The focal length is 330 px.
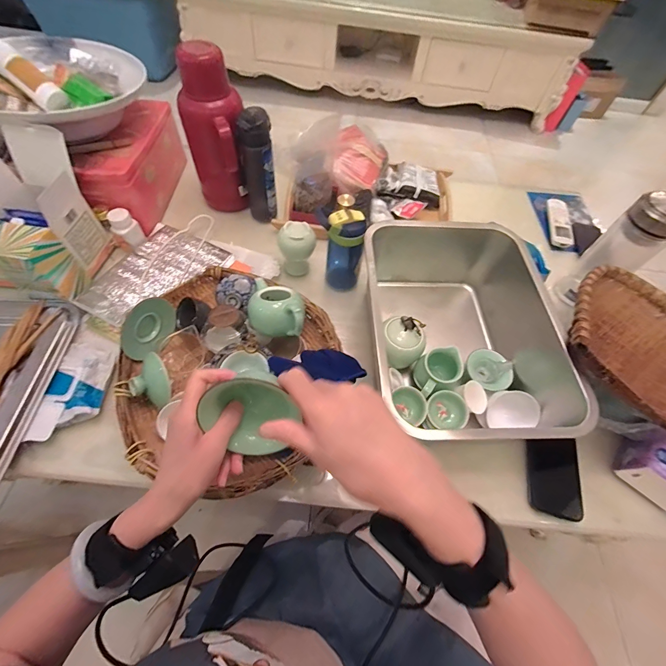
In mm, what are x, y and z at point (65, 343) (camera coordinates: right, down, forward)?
(-463, 18, 570)

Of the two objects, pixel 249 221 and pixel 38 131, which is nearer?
pixel 38 131

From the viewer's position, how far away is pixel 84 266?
63.3 cm

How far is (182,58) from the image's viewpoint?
57.3 centimetres

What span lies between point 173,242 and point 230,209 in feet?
0.596

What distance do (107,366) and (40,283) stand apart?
18.9cm

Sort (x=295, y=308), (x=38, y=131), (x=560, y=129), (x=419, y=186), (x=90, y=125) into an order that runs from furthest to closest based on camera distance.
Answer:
(x=560, y=129) > (x=419, y=186) > (x=90, y=125) > (x=38, y=131) > (x=295, y=308)

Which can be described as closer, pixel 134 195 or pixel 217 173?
pixel 134 195

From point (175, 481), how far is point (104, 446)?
0.314 metres

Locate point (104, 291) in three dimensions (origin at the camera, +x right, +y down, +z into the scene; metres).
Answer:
(-0.424, -0.077, 0.613)

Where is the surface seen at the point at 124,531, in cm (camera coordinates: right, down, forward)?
(-18.4, 17.6, 29.2)

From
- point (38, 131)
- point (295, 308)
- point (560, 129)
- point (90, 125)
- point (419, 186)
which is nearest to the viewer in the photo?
point (295, 308)

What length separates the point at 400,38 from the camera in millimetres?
2213

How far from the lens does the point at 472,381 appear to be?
546 mm

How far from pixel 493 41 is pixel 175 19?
70.70 inches

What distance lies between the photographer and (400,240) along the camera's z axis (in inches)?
25.14

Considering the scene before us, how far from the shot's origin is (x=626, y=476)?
1.718 feet

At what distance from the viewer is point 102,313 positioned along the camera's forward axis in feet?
1.958

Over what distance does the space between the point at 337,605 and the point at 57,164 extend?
0.836 meters

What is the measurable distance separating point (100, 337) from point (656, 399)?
93.8 cm

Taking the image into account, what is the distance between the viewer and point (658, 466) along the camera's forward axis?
491 mm

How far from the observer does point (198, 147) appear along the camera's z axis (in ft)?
2.317

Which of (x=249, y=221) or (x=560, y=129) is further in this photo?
(x=560, y=129)
